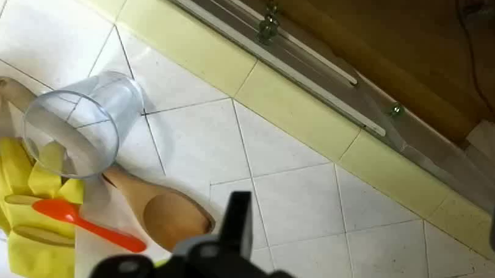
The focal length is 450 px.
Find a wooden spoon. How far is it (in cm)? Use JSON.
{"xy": [173, 217], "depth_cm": 57.9}
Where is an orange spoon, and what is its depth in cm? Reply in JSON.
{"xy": [56, 208], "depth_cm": 52.8}
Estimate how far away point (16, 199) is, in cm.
52.7
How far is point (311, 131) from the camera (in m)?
0.556
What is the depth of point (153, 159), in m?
0.569
